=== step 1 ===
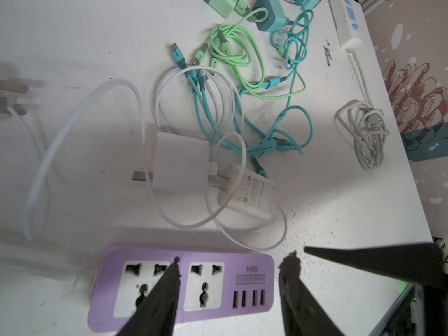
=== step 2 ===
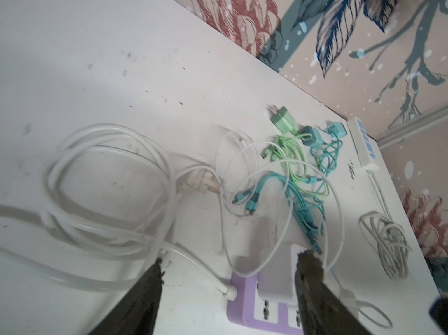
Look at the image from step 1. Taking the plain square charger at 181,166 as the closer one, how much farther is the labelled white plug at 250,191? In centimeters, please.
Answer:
3.4
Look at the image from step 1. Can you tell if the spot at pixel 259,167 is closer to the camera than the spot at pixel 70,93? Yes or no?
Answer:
no
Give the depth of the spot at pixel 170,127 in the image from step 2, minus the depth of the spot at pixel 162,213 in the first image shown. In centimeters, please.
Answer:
9.1
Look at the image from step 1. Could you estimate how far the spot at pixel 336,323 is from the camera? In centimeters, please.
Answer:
27.3
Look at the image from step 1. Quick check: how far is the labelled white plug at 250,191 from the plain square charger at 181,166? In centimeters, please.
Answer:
8.2
